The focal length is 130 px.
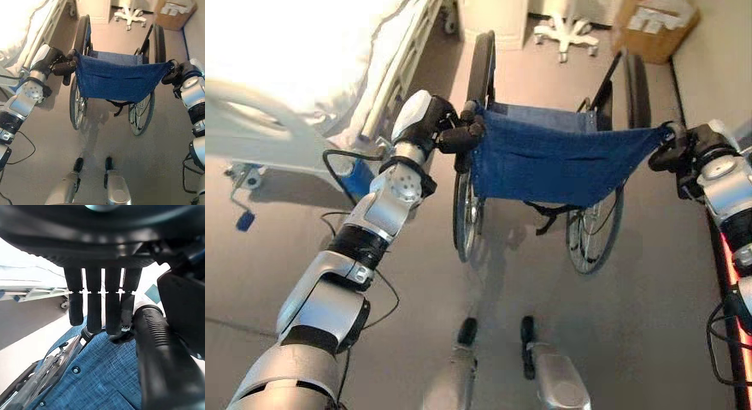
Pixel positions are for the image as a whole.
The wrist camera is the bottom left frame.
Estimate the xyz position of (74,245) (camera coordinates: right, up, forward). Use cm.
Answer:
(-1.3, 2.9, 6.3)

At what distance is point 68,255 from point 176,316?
2.64 inches

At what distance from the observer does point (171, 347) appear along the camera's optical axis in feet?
0.210

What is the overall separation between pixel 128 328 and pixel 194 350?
2.32 inches

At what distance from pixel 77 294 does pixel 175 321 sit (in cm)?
8.3

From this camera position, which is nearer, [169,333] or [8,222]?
[8,222]

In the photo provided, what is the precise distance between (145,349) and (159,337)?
1.1 centimetres

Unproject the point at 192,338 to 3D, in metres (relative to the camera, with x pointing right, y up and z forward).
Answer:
(0.047, -0.016, 0.065)

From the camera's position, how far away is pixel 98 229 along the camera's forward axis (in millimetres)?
56

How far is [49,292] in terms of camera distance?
637mm

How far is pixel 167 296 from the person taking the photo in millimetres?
69

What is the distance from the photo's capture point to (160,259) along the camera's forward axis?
0.219 feet

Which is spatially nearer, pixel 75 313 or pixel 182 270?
pixel 182 270

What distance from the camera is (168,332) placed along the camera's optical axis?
7.6cm

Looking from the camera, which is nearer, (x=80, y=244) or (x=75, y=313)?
(x=80, y=244)

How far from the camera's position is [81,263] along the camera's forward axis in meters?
0.084

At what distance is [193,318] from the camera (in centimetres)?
6.0
